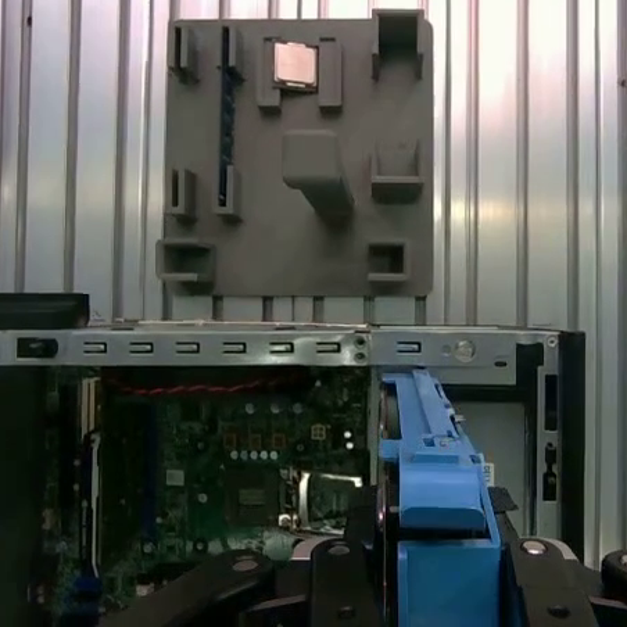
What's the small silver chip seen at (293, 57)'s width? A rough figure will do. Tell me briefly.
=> The small silver chip seen at (293, 57) has a width of 3 centimeters.
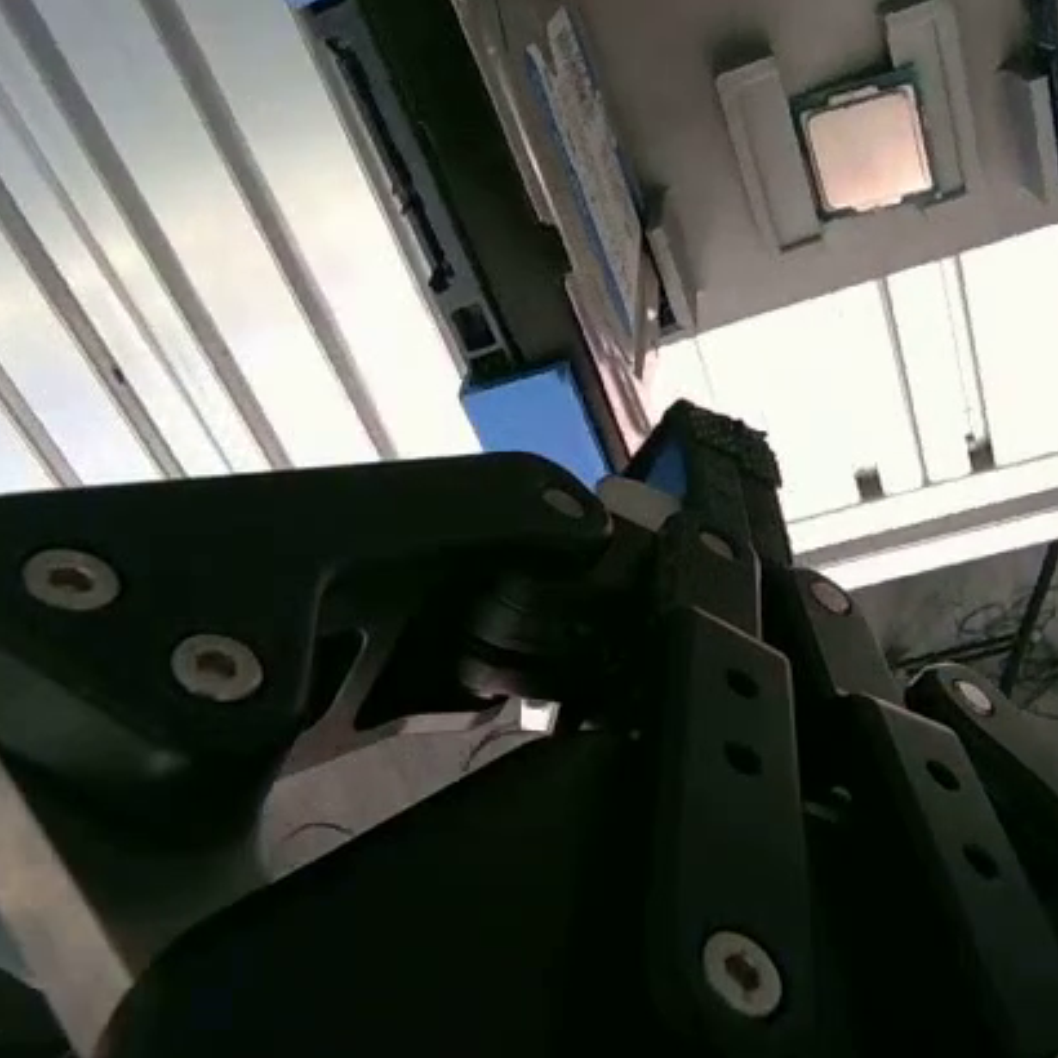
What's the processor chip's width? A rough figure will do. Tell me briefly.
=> The processor chip has a width of 3 centimeters.
